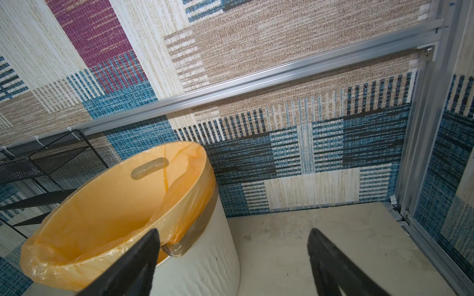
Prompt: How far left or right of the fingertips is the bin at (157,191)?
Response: For the fingers to line up with the bin at (157,191), the hand should shift 0.19 m to the left.

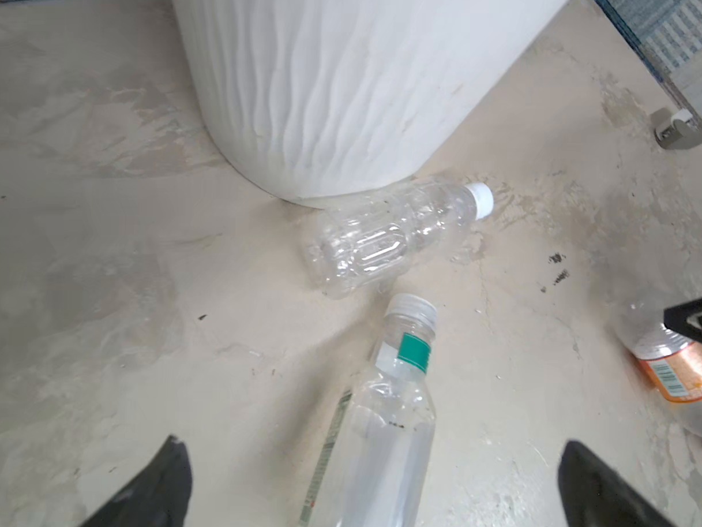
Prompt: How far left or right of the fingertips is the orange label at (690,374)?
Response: For the fingers to line up with the orange label at (690,374), the hand should shift 0.27 m to the right.

